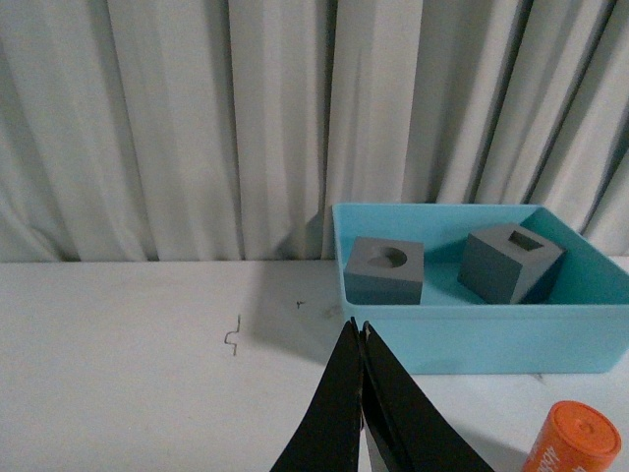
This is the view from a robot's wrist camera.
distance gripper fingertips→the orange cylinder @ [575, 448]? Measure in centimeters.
27.1 centimeters.
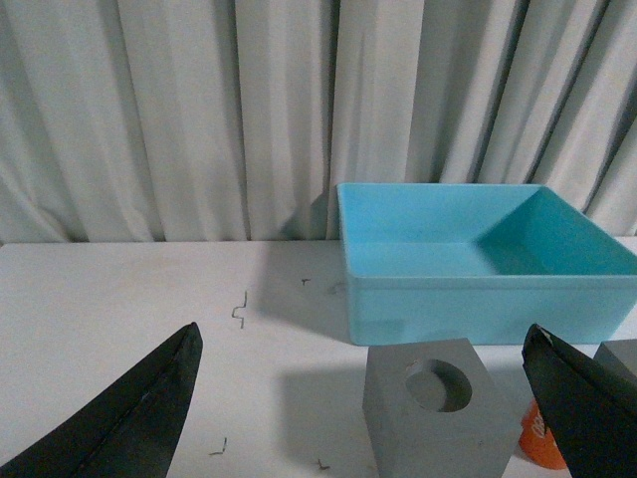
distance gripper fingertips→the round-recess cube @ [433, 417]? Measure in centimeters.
21.4 centimeters.
